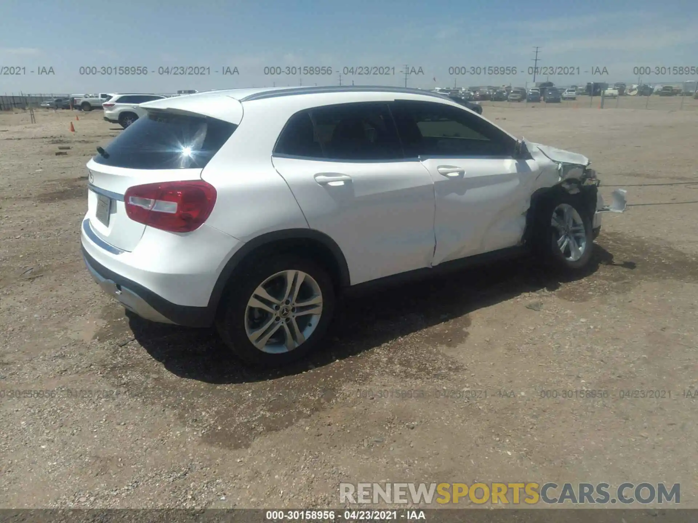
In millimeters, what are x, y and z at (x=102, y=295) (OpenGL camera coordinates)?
(-2194, -303, -4730)

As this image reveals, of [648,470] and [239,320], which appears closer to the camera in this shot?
[648,470]

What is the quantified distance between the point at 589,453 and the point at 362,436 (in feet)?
3.88

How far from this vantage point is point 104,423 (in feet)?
9.97

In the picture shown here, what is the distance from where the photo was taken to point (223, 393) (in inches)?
130

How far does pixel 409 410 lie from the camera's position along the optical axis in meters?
3.13

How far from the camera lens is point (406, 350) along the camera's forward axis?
3805 millimetres

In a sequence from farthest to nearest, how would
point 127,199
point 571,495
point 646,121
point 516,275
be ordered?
point 646,121, point 516,275, point 127,199, point 571,495

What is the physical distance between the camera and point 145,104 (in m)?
3.89

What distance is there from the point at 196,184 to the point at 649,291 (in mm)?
3986

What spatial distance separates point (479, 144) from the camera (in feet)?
14.8

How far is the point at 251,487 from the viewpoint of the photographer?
256 centimetres

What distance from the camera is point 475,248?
4.43 meters

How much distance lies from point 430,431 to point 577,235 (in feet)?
10.1

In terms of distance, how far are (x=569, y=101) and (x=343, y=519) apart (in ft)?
202

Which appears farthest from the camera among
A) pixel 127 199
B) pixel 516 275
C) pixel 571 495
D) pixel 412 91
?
pixel 516 275

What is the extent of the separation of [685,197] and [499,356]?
6.54 meters

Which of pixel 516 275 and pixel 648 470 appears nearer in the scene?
pixel 648 470

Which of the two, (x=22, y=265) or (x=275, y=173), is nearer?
(x=275, y=173)

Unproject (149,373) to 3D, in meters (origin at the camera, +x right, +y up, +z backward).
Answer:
(-1.33, -0.75, -3.54)

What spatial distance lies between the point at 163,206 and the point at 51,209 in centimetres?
584

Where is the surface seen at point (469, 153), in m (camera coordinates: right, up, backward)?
(0.99, 0.89, -4.39)

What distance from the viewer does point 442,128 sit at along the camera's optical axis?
175 inches
